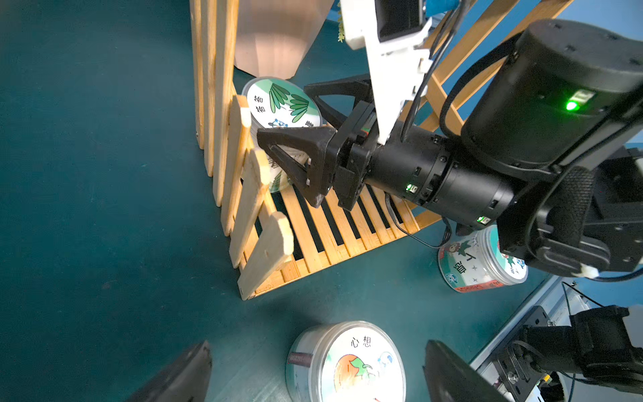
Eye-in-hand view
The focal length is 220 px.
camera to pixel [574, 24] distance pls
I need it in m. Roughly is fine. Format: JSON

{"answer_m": 0.11}

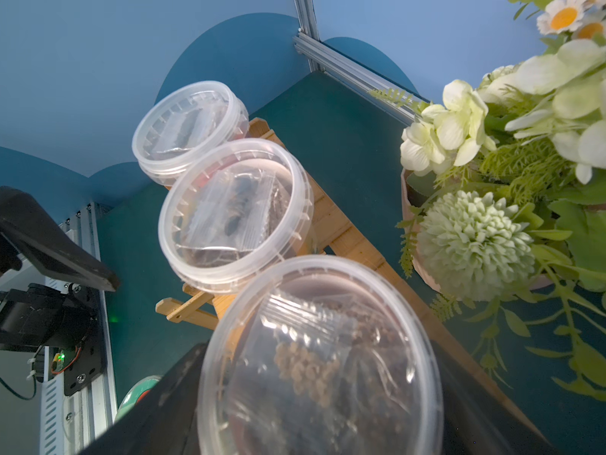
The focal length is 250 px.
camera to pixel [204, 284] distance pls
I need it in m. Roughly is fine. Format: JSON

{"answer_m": 0.10}

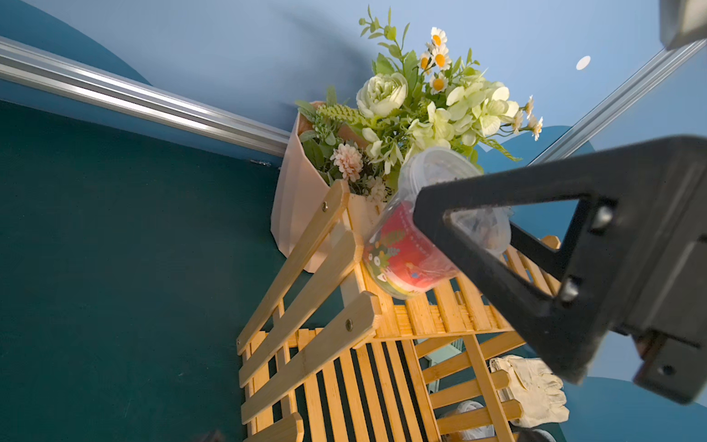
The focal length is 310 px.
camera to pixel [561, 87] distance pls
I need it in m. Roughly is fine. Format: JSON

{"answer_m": 0.61}

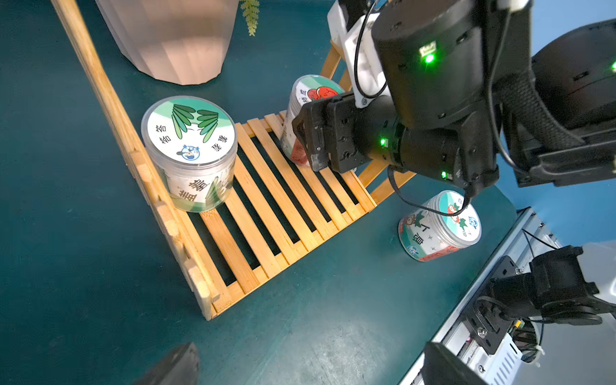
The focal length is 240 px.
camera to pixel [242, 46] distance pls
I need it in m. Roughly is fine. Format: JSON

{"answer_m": 0.46}

